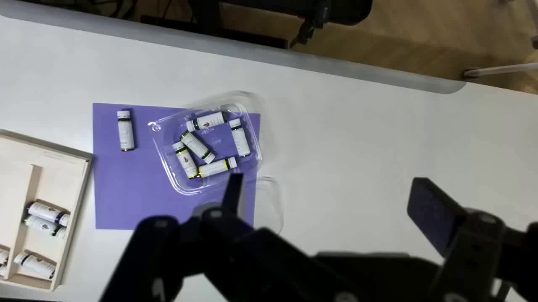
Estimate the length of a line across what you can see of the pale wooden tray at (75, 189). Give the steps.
True span ≈ 29.4 cm
Edges: (10, 285), (47, 141)
Span in the image = √((47 - 10)² + (285 - 141)²) = 149 px
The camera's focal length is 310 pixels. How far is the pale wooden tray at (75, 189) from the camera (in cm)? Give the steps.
Distance = focal length × true span / span in the image = 310 × 29.4 / 149 = 61.2 cm
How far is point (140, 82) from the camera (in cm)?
60.4
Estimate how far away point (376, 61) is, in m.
1.517
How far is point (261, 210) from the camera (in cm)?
67.6
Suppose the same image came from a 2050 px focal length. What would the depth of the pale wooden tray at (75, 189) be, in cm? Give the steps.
Distance = focal length × true span / span in the image = 2050 × 29.4 / 149 = 404.5 cm
